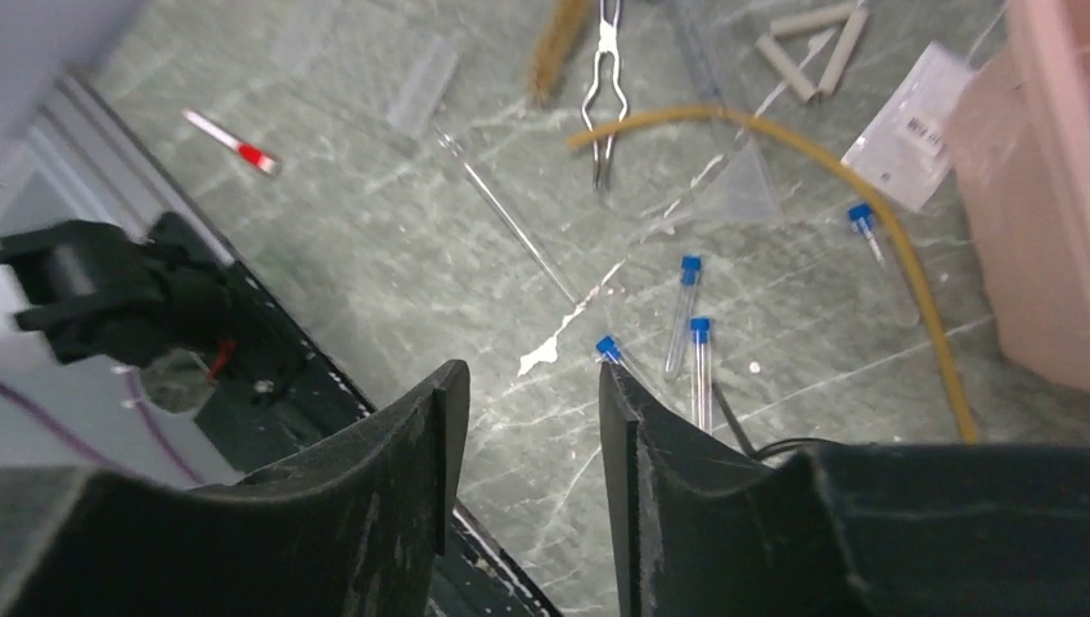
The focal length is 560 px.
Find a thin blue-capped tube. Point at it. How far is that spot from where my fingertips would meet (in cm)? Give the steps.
Where the fingertips would meet: pixel (533, 376), depth ~ 14.9 cm
Thin blue-capped tube: pixel (690, 262), depth ~ 38.6 cm
Ahead = object depth - fingertip depth = 38.6 - 14.9 = 23.7 cm
Right of the fingertips ~ 10.0 cm
Down from the fingertips ~ -4.8 cm
Straight-line distance = sqrt(ahead**2 + right**2 + down**2) = sqrt(23.7**2 + 10.0**2 + (-4.8)**2) = 26.2 cm
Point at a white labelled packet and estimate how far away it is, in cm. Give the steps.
Location: (899, 157)
Edges: (878, 188), (968, 66)
Span in pixels = sqrt((968 - 878)**2 + (188 - 66)**2) = 152 px
Real span ~ 9.4 cm
Depth = focal length * real span / span in pixels = 560 * 9.4 / 152 = 34.6 cm
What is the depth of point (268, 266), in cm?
47.6
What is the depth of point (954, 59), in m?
0.357
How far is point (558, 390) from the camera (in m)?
0.411
